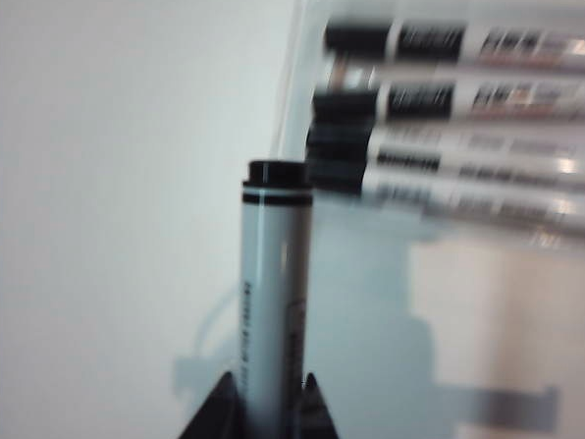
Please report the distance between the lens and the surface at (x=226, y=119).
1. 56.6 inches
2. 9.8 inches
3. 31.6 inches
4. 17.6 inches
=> 2
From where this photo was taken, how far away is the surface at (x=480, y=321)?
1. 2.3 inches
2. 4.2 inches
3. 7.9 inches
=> 3
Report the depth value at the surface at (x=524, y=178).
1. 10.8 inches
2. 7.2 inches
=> 2
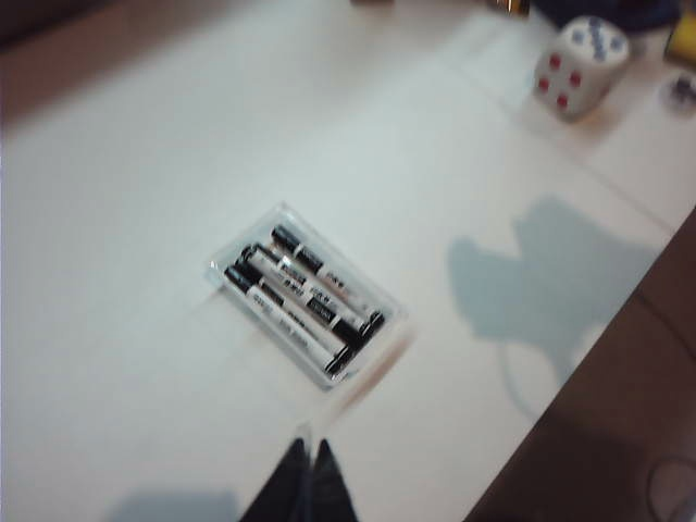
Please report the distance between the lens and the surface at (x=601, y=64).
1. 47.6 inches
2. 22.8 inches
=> 2
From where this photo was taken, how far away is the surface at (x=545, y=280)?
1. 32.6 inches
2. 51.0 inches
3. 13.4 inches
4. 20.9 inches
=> 4
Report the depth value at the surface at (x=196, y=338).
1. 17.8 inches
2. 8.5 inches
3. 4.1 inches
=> 1
